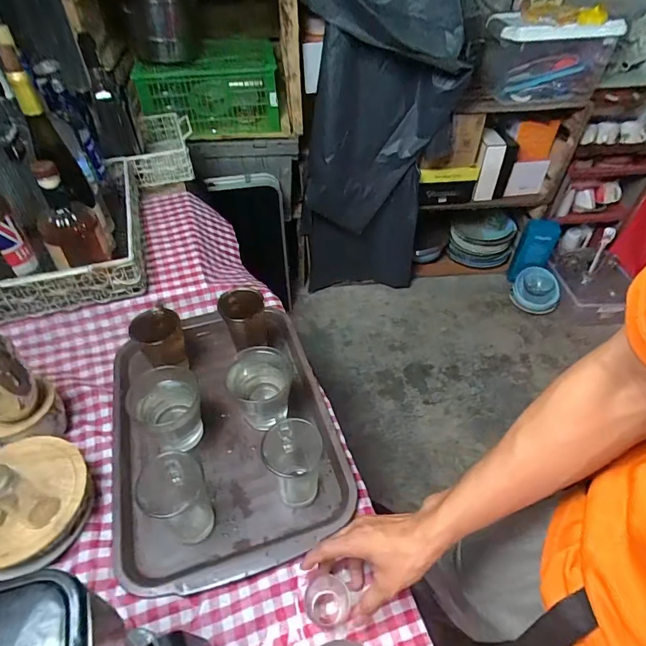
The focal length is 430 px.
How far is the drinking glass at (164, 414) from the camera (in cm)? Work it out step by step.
Endpoints: (164, 366), (164, 451)
Real size ≈ 11.9 cm
Apparent size = 451 - 366 = 85 px
Depth = focal length · real size / apparent size = 430 · 11.9 / 85 = 60.2 cm
